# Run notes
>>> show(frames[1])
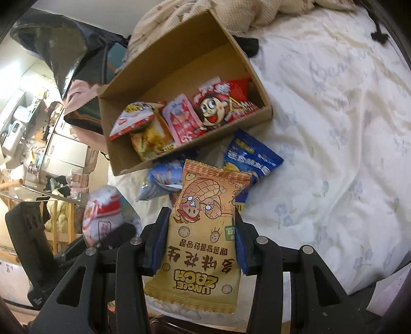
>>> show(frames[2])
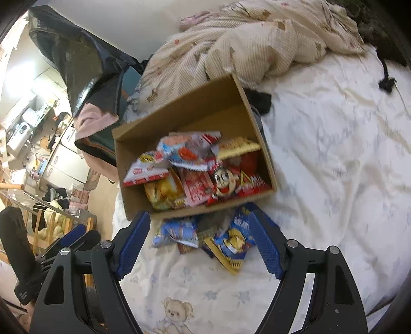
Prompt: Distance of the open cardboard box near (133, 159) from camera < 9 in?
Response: no

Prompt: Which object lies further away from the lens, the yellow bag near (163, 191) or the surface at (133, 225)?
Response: the yellow bag near (163, 191)

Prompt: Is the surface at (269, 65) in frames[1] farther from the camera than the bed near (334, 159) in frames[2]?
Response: yes

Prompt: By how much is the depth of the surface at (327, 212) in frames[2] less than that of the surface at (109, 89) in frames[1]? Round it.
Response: 3 in

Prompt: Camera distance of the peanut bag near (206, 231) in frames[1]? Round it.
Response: 4 in

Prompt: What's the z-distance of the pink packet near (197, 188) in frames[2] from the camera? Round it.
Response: 12 in

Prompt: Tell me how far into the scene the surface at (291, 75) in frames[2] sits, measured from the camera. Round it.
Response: 13 in

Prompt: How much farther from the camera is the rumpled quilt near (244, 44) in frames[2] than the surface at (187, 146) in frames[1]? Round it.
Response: 3 in

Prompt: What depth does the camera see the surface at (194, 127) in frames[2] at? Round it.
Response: 13 in

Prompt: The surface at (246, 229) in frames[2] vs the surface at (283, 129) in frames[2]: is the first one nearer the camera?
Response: yes

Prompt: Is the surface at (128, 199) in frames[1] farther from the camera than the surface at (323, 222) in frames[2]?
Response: yes

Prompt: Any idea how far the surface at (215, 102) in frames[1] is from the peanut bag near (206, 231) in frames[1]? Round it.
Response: 6 in

